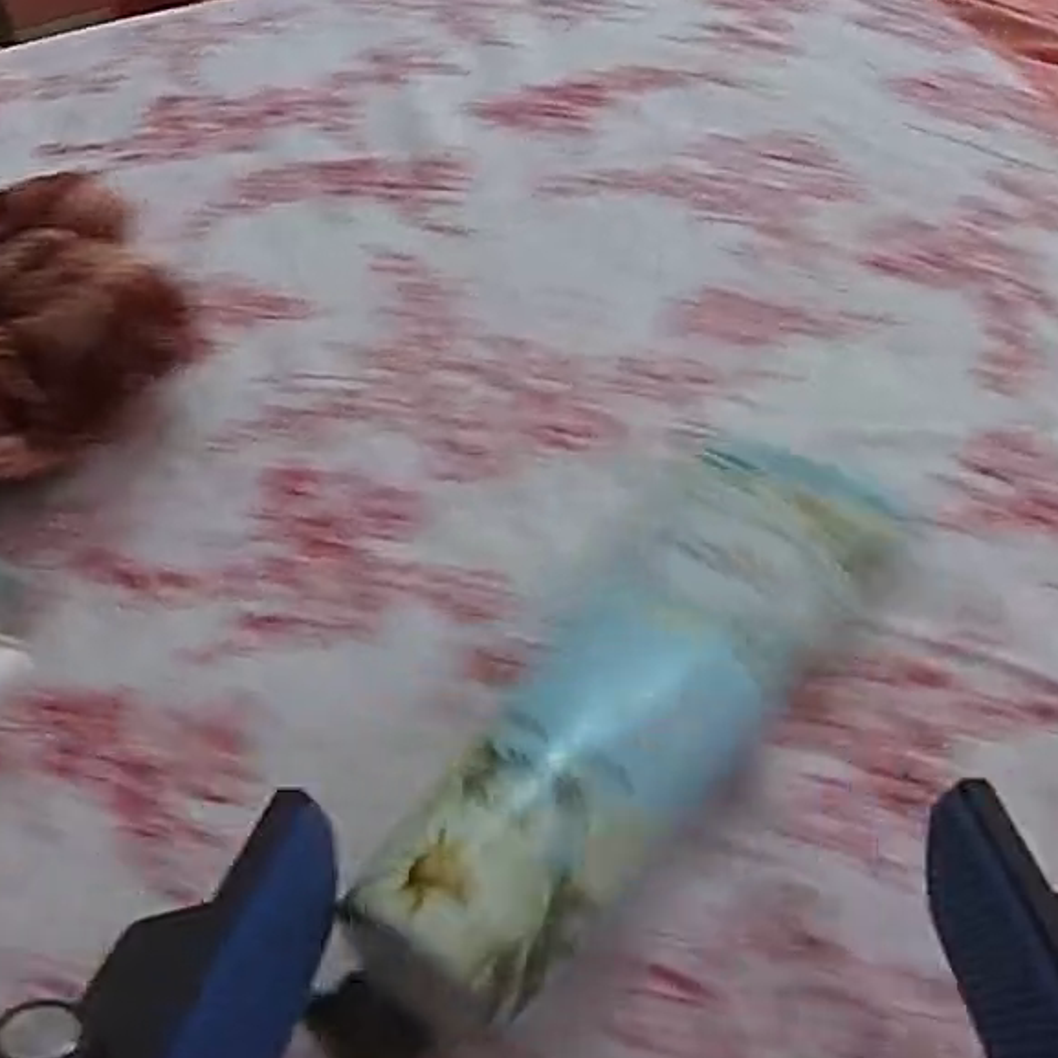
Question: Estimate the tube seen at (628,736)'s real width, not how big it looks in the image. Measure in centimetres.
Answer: Approximately 2.9 centimetres

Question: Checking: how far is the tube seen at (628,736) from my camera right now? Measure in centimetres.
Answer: Approximately 13.4 centimetres

